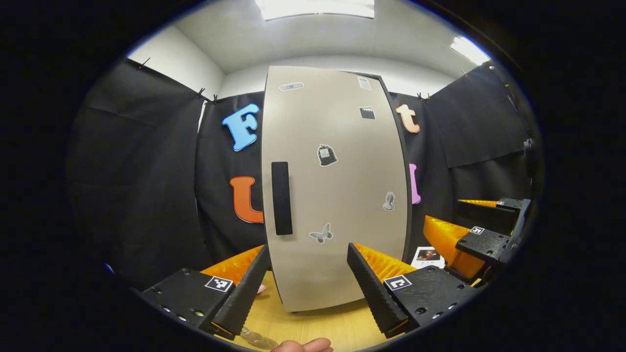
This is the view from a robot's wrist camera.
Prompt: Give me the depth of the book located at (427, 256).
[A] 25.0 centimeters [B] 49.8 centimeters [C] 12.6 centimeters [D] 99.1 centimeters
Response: B

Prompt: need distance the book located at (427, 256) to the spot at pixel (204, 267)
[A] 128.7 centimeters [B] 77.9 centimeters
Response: A

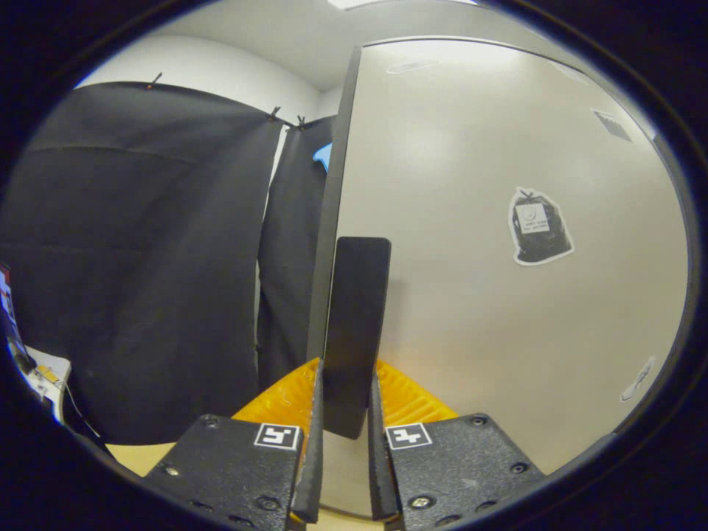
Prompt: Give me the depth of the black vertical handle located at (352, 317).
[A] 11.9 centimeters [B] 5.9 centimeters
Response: A

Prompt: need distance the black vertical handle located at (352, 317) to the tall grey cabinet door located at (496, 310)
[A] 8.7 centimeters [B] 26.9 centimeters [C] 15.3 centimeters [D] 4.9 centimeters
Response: A

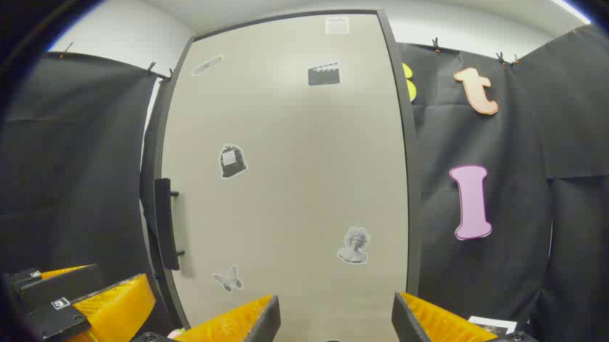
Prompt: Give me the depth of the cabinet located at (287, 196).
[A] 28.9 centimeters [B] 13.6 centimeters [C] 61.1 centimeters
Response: A

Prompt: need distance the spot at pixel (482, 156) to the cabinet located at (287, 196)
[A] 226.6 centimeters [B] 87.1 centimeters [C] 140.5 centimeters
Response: B

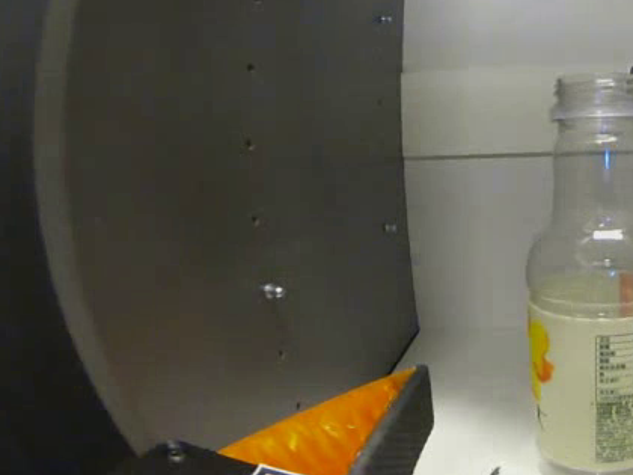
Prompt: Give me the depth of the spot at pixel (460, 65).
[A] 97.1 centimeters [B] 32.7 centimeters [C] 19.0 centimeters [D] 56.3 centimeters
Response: B

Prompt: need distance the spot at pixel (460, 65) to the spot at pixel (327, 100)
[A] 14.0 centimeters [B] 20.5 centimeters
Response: A

